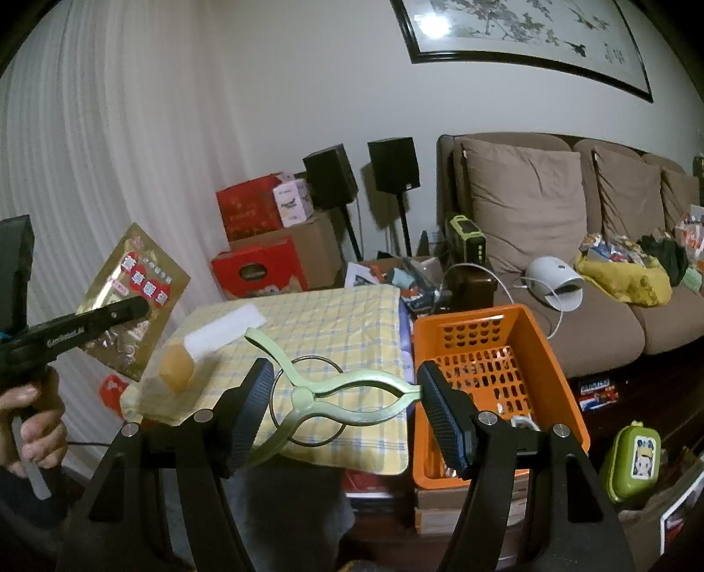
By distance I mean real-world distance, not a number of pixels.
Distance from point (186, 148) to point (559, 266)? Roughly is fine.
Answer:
128 cm
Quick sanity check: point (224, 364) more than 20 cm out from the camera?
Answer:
yes
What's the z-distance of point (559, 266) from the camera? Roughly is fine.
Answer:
62 cm
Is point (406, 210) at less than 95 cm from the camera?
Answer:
no
